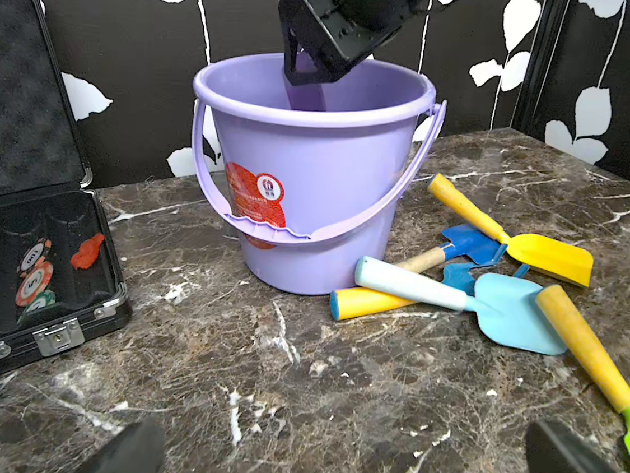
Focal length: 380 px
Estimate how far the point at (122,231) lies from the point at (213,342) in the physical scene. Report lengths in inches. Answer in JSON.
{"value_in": 8.2}
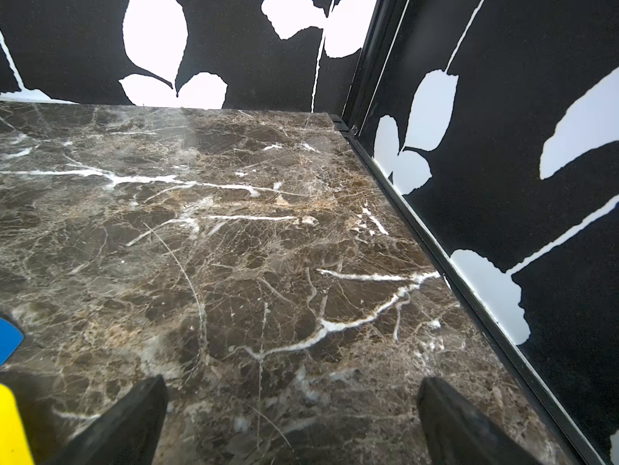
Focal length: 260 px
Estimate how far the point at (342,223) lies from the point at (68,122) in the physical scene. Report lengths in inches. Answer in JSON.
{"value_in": 12.8}
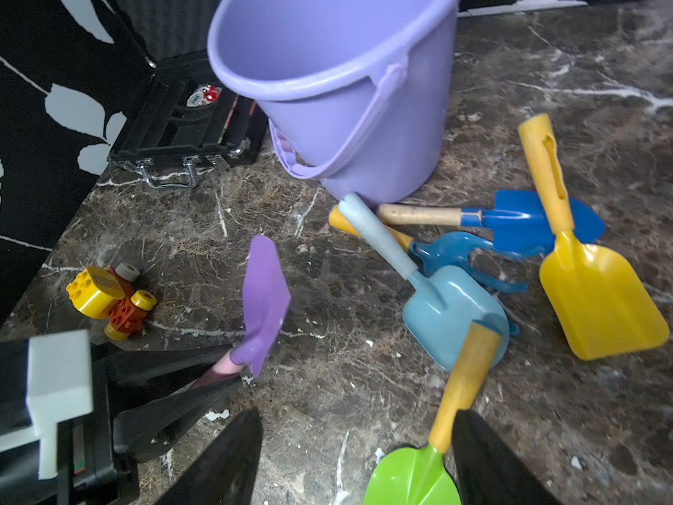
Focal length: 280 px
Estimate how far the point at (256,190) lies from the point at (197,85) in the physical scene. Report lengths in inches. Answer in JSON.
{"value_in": 11.7}
